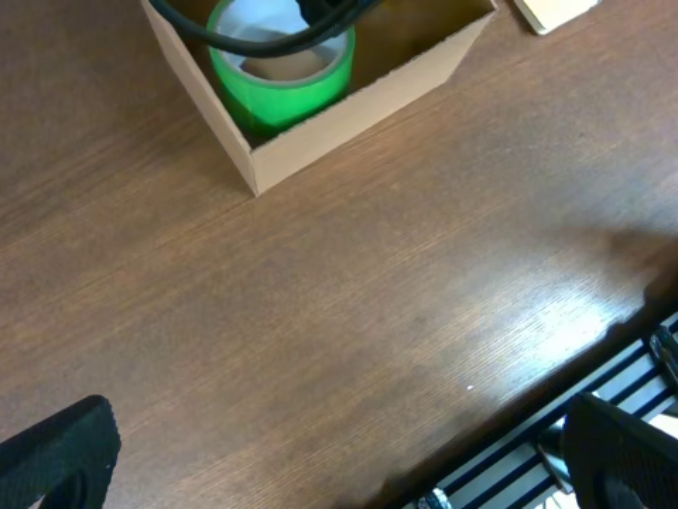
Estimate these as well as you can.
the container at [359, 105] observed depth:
30.9cm.
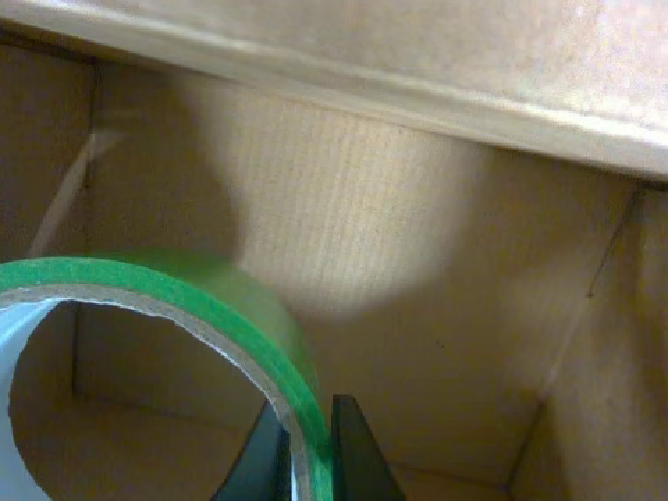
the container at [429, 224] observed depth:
15.9cm.
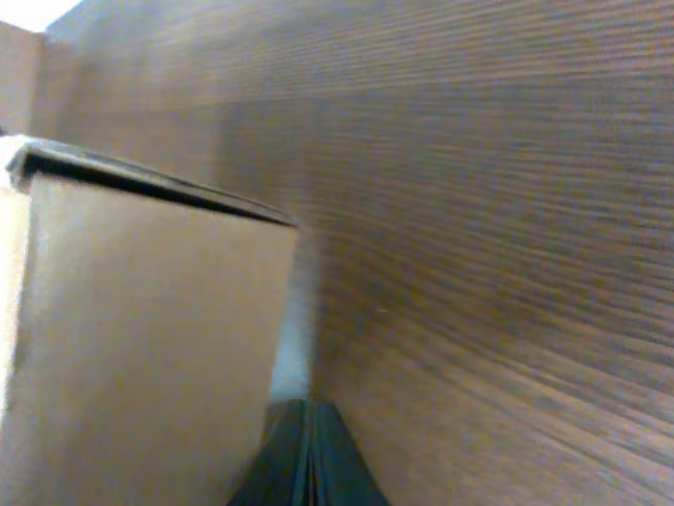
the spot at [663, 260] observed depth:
11.9cm.
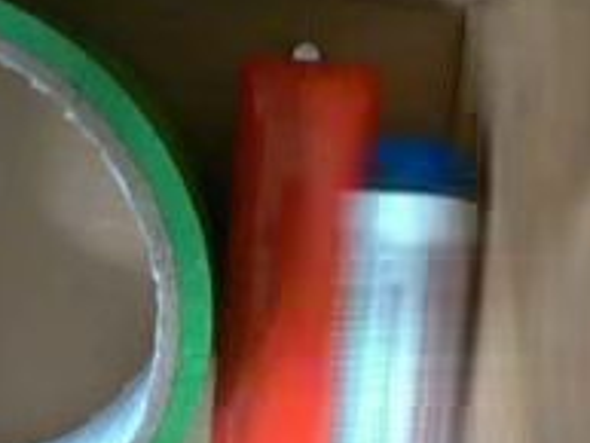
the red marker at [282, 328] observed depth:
15.2cm.
